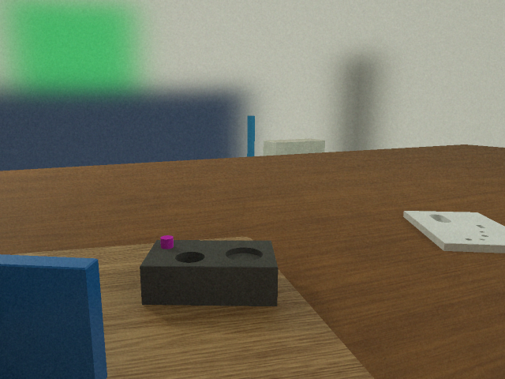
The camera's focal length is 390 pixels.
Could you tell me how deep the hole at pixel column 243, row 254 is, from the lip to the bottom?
about 0.5 cm
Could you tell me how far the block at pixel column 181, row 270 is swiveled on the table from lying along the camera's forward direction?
about 88°
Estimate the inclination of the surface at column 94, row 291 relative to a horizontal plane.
about 90°
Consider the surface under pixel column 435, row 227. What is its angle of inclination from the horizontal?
about 0°
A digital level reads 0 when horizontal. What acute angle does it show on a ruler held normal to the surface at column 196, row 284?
about 0°
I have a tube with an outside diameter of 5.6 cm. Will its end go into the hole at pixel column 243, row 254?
no
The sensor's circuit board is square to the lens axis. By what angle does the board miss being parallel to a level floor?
about 79°
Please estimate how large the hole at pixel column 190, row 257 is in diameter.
about 2.4 cm
